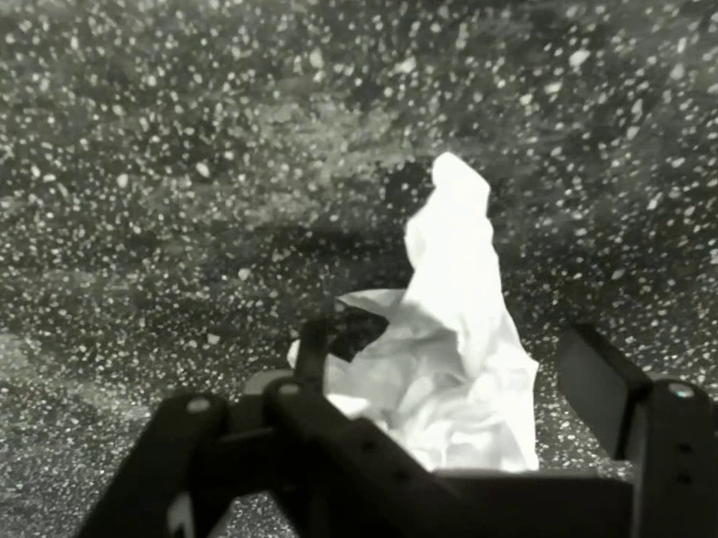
I'm wondering how far point [597, 269] is from point [140, 186]. Give it in cm. Number only.
Answer: 14.4
Which would the camera see as farther away: point [40, 383] or point [597, 269]?
Answer: point [40, 383]
camera to point [539, 105] distance pls
Give it in cm. Number only.
Answer: 14.2
